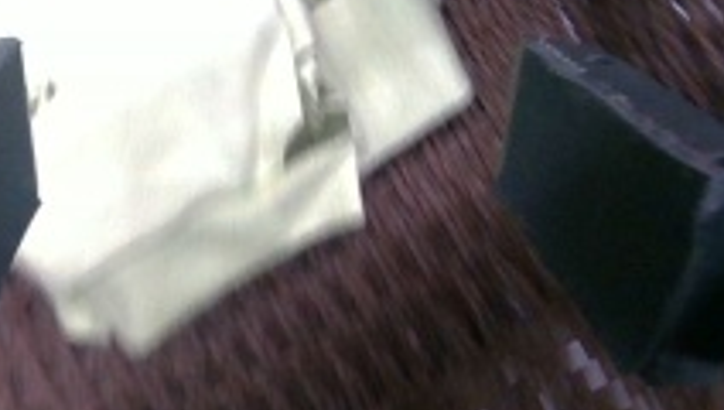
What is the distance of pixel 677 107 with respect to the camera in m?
0.09

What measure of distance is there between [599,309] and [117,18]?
0.12 m

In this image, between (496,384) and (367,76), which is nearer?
(367,76)

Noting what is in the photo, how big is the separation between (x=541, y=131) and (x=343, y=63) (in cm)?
8.6

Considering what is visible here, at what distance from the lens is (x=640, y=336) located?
90mm

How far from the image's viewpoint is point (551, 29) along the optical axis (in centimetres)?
20.6

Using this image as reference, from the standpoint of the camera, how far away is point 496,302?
0.22 m

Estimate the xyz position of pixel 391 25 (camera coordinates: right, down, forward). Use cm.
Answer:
(0.7, -4.5, 18.5)

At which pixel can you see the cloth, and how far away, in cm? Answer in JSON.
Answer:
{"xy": [70, 35], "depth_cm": 16.0}

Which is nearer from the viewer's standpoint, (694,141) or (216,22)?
(694,141)

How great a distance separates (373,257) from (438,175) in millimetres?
28

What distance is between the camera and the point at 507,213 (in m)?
0.21

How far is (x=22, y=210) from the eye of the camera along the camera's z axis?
0.10 m

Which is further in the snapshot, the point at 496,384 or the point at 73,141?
the point at 496,384

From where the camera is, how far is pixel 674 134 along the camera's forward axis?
0.09 meters

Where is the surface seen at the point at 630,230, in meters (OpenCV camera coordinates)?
(0.029, 0.003, 0.090)

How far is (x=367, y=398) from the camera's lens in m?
0.22

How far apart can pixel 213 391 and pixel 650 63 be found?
13.9 cm
